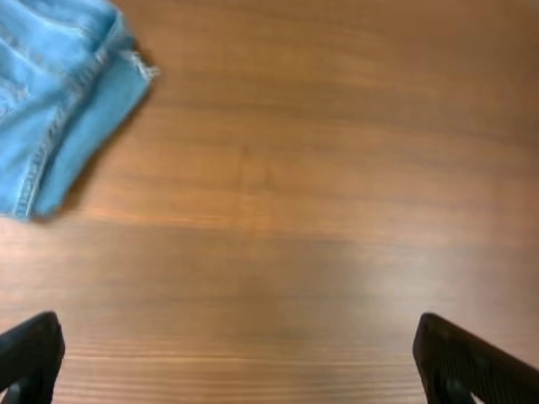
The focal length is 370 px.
Operator: how should the end effector move to reach the jeans located at (15, 74), relative to itself
Answer in a sentence.
Robot: The jeans located at (15, 74) is 21.5 centimetres left, 3.1 centimetres up and 28.9 centimetres forward.
